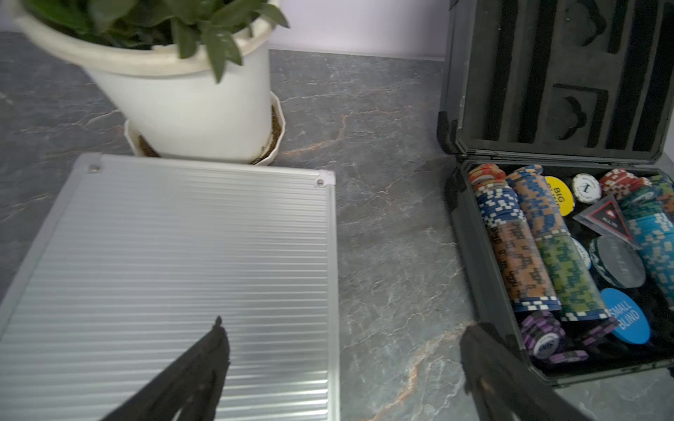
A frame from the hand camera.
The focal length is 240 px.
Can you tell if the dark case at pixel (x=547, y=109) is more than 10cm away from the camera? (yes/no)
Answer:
yes
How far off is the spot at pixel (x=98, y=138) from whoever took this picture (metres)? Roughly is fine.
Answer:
0.26m
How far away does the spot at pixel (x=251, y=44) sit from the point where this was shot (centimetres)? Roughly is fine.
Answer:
16cm
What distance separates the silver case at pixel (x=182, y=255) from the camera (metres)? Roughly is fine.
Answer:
0.17m
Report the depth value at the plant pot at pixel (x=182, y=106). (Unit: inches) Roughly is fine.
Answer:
7in
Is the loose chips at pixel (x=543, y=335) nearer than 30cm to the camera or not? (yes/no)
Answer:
yes
